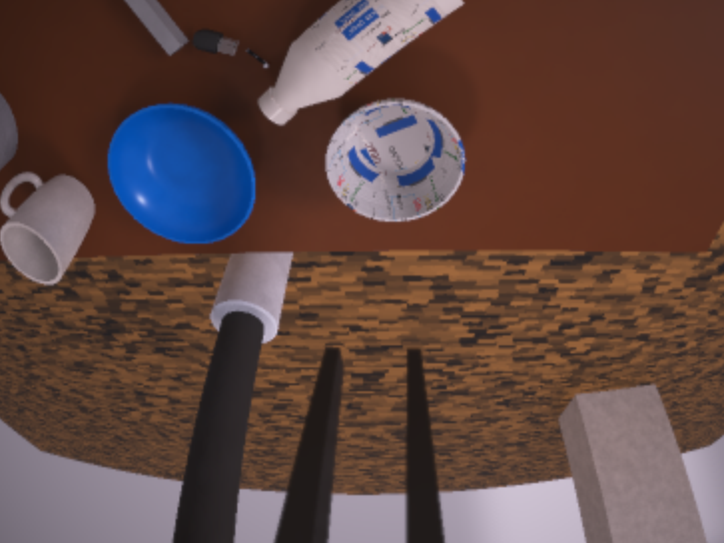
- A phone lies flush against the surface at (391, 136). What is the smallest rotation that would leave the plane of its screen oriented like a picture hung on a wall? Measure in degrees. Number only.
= 90
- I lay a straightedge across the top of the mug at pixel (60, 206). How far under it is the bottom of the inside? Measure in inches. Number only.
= 3.4
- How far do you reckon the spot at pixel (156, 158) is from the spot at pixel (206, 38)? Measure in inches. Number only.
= 5.5
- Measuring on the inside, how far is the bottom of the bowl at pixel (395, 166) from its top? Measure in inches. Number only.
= 1.8
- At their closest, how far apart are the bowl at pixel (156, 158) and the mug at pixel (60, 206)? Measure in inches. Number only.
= 2.6
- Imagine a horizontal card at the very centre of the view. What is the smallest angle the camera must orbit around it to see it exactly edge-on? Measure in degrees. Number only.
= 45
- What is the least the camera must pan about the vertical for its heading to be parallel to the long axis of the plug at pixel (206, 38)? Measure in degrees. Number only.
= 71
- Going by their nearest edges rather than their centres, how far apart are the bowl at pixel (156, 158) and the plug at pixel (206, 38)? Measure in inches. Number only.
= 1.8
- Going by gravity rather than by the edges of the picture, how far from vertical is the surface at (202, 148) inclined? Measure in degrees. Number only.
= 90
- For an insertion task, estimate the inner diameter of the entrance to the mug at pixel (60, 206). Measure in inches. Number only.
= 3.0
